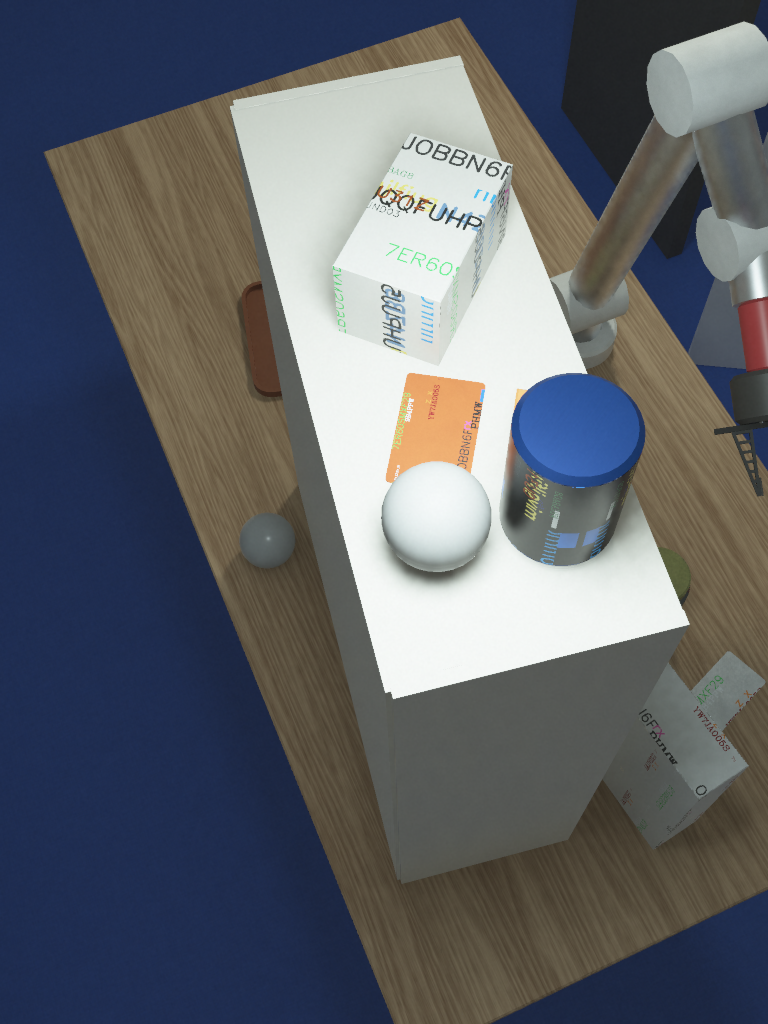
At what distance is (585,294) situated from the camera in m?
1.41

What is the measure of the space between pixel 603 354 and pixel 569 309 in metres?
0.11

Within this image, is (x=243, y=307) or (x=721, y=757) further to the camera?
(x=243, y=307)

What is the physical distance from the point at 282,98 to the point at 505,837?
71.7 centimetres

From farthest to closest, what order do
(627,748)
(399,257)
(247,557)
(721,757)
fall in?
(247,557), (627,748), (721,757), (399,257)

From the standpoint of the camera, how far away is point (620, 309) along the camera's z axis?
1.46 m

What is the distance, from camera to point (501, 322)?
80.9 cm

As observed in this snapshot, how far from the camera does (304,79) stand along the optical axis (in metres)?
1.79

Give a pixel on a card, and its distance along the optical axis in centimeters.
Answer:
[436,423], 77.2 centimeters

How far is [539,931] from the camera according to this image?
121.0 cm

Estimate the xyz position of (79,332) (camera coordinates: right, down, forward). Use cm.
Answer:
(-70.9, -41.8, 271.2)

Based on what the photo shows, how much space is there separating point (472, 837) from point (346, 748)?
0.772 ft

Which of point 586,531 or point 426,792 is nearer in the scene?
point 586,531

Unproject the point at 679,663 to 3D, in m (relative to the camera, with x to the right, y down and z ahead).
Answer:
(0.340, 0.174, 1.341)

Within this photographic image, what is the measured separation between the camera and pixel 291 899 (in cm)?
211.7

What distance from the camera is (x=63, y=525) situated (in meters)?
2.48

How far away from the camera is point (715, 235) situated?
45.67 inches

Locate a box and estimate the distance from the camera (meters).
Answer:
(671,762), 1.061 meters

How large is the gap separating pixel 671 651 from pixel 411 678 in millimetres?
175
